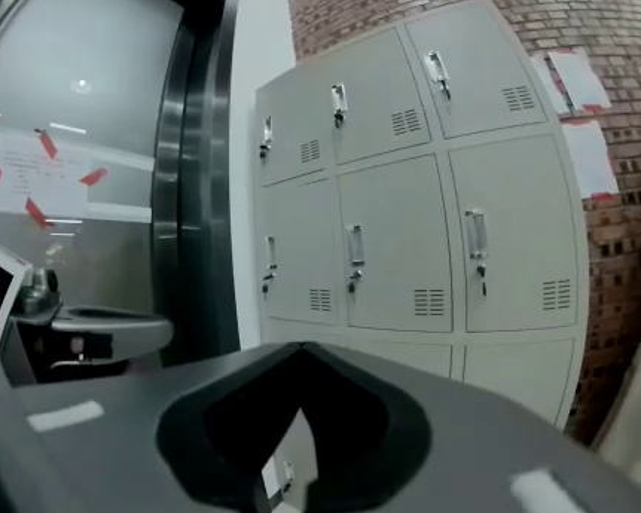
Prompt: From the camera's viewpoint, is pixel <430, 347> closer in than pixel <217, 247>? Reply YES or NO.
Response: YES.

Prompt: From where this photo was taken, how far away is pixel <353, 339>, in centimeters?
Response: 59.3

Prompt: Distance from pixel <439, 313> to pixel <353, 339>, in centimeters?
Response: 23.2

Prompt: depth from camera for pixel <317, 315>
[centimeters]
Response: 64.6

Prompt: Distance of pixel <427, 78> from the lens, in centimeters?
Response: 45.0

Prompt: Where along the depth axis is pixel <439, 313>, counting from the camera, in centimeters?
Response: 48.5

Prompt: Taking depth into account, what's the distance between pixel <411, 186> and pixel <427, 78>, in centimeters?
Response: 30.3

